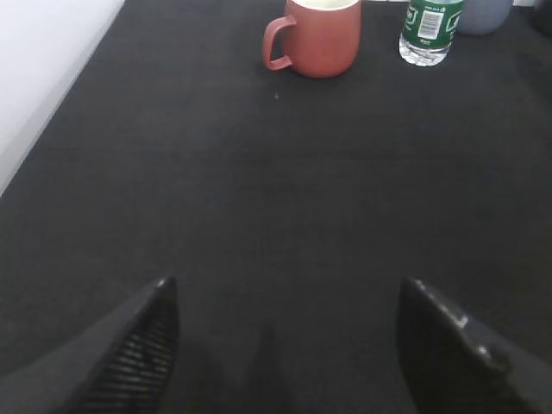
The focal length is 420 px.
More than 84 centimeters between the camera and the spot at (331, 23)?
no
Tell me the distance between the spot at (98, 34) and the spot at (285, 350).
approx. 49.1 centimeters
how far between the spot at (249, 123) and the spot at (341, 136)
approx. 9.5 centimeters
Is it the spot at (249, 123) or the spot at (21, 309) that's farther from the camera?
the spot at (249, 123)
Quick one: depth of the spot at (285, 350)?
approx. 28.4 centimeters
